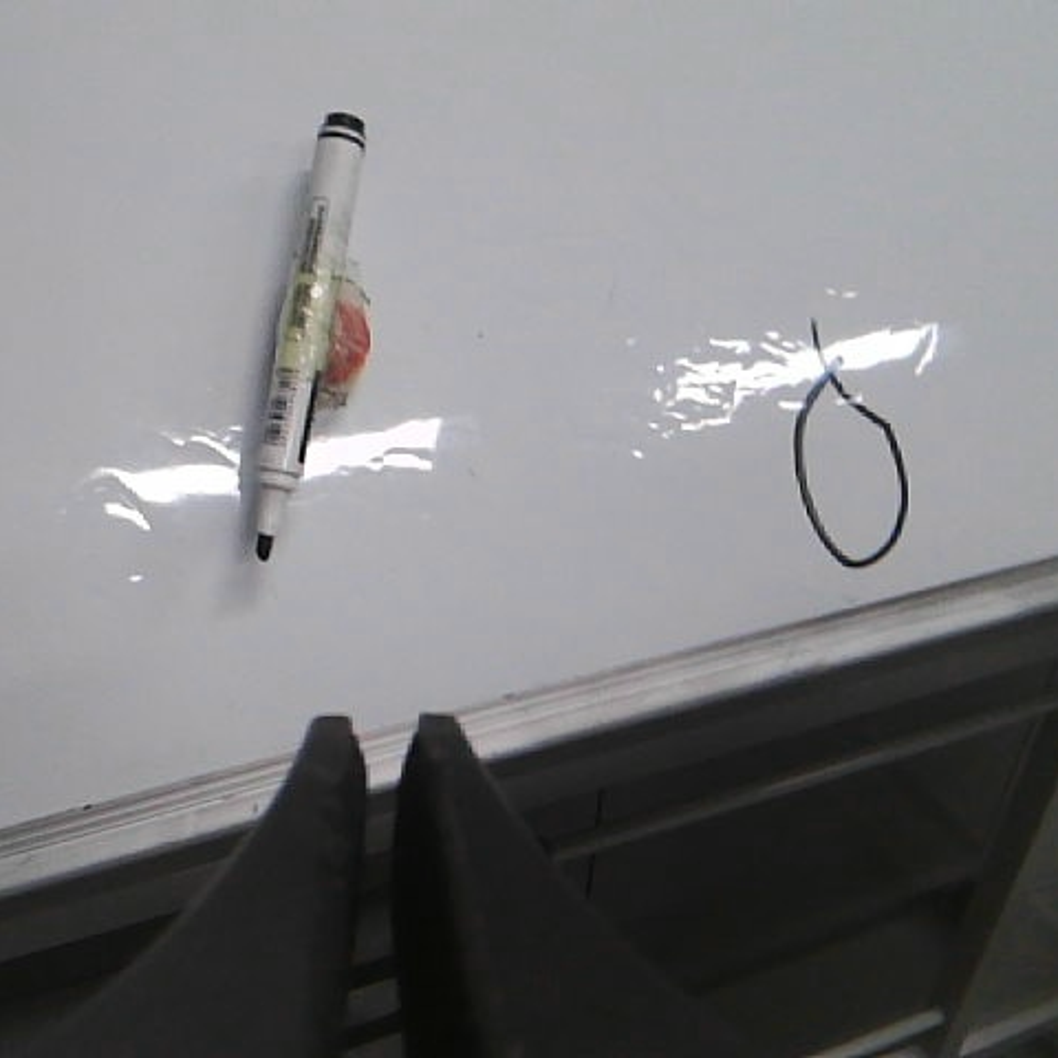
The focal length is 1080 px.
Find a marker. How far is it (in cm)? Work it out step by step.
Pixel: (307, 314)
Opposite edges: (259, 555), (347, 114)
Size in pixels = √((347 − 259)² + (555 − 114)²) = 450 px
True size ≈ 13.5 cm
Depth = focal length × true size ÷ size in pixels = 1080 × 13.5 ÷ 450 = 32.4 cm
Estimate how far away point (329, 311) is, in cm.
32.8
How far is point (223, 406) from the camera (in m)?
0.34
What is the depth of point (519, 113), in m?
0.38
